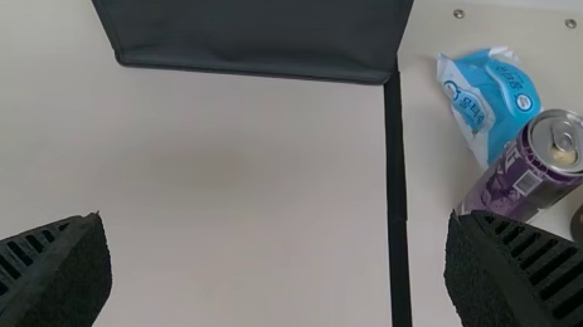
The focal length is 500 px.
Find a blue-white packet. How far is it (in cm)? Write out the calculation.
Pixel: (492, 94)
Opposite edges: (455, 115), (529, 78)
Span in the image = sqrt((529 - 455)**2 + (115 - 78)**2) = 83 px
Actual span ~ 7.9 cm
Distance = focal length * actual span / span in the image = 500 * 7.9 / 83 = 47.6 cm
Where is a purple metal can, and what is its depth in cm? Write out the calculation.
Pixel: (554, 154)
Opposite edges: (505, 150), (557, 202)
Span in the image = sqrt((557 - 505)**2 + (202 - 150)**2) = 74 px
Actual span ~ 5.2 cm
Distance = focal length * actual span / span in the image = 500 * 5.2 / 74 = 35.1 cm
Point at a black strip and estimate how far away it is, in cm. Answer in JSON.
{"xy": [394, 145], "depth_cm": 50.3}
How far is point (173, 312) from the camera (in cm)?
41.7
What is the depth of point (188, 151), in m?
0.482
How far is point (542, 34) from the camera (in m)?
0.584
